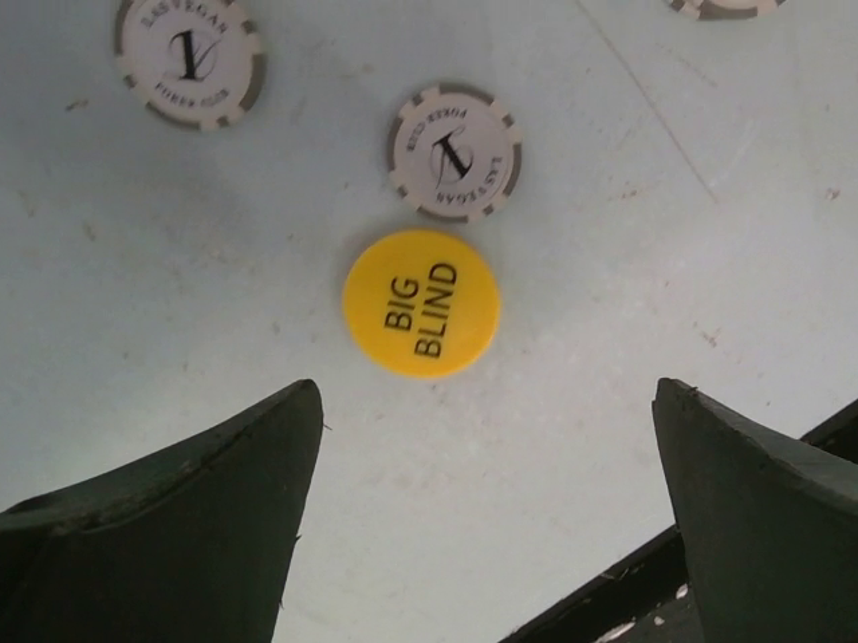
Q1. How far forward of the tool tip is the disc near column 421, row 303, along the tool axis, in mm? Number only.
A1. 41

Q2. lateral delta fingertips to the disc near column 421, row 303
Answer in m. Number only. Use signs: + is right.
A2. -0.021

